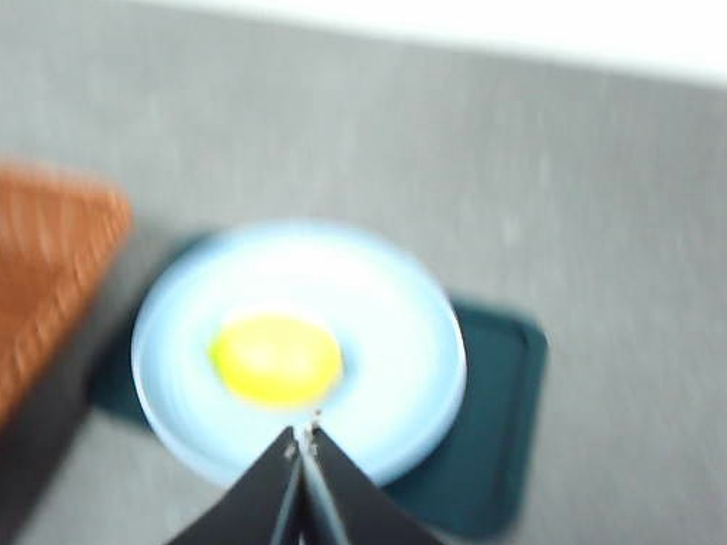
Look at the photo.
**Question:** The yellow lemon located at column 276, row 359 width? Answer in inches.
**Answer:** The yellow lemon located at column 276, row 359 is roughly 2.0 inches across.

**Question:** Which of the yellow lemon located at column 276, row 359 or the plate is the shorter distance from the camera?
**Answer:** The yellow lemon located at column 276, row 359 and the plate differ in depth, and the closer of them is the yellow lemon.

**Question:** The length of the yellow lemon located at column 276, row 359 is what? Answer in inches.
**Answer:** The physical length of the yellow lemon located at column 276, row 359 comes to roughly 2.8 inches.

